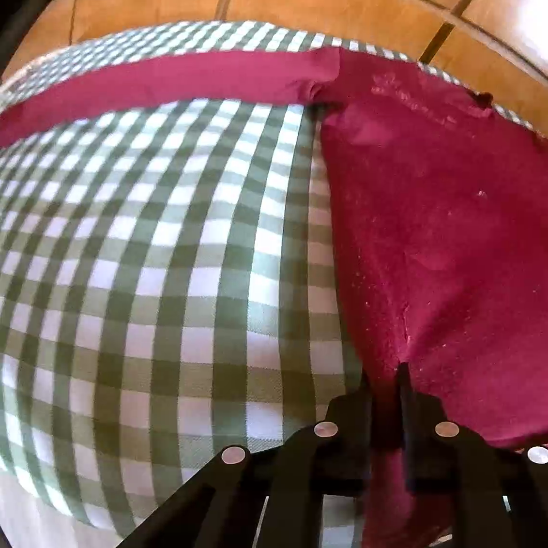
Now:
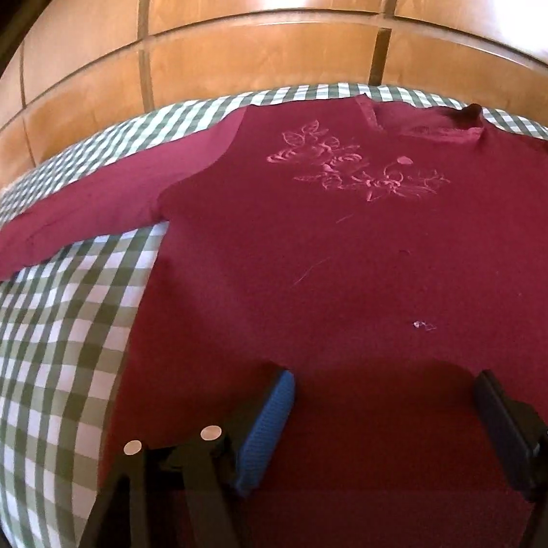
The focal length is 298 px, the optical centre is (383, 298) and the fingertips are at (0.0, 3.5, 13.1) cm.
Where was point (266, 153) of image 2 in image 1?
[367, 89]
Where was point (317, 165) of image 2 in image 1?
[405, 105]
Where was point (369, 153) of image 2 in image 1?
[430, 107]
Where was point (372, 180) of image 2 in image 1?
[438, 126]
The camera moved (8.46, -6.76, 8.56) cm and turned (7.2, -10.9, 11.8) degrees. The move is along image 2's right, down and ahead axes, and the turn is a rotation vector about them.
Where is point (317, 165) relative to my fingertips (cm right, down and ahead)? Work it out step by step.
Match in image 1: (405, 105)
Lens distortion: significant, but it mostly cancels in the depth
With the camera's turn undone = (405, 105) rotated by (-7.2, 10.9, -11.8) degrees = (425, 145)
Parallax in x = 425 - 317 = 108 px
Pixels from centre = 425 - 383 = 42 px
Depth = (focal length · move right - pixels from centre · move ahead) / parallax = (298 · 8.46 - 42 · 8.56) / 108 = (2521.08 - 359.52) / 108 = 2161.56 / 108 = 20.0 cm
Right of the camera ≈ -4.9 cm
Down from the camera ≈ -9.8 cm
Offset = (right, down, depth) - fingertips = (-4.9, -9.8, 20.0) - (0.0, 3.5, 13.1) = (-4.9, -13.3, 6.9) cm
Would the fingertips close on that exact spot? no
